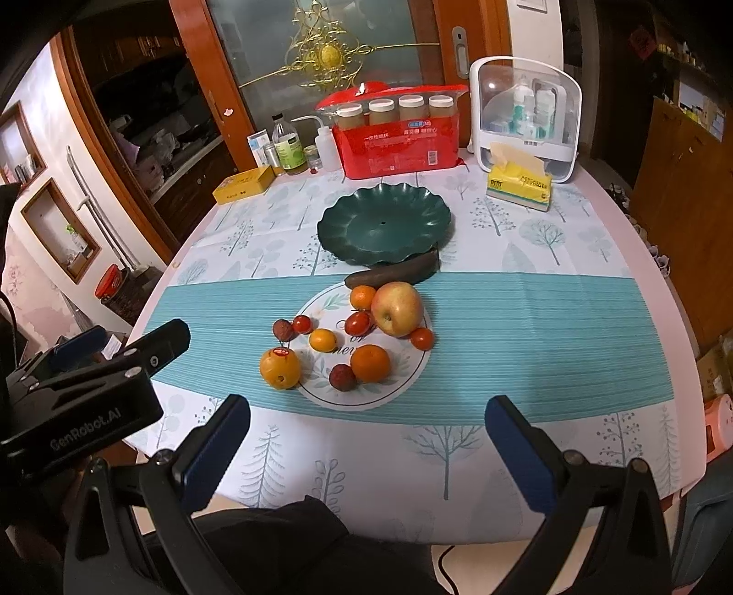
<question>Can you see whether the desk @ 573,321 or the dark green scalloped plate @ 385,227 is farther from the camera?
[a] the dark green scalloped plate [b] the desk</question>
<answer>a</answer>
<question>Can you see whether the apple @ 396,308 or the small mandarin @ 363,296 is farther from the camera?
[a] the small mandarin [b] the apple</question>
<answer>a</answer>
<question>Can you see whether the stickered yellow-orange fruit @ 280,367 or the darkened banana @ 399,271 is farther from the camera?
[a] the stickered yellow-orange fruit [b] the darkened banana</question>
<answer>b</answer>
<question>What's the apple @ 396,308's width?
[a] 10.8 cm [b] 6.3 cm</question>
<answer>b</answer>
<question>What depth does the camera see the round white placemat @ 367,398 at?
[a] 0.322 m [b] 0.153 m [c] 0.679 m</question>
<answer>a</answer>
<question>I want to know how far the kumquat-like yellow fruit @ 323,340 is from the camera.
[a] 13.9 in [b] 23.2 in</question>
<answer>a</answer>
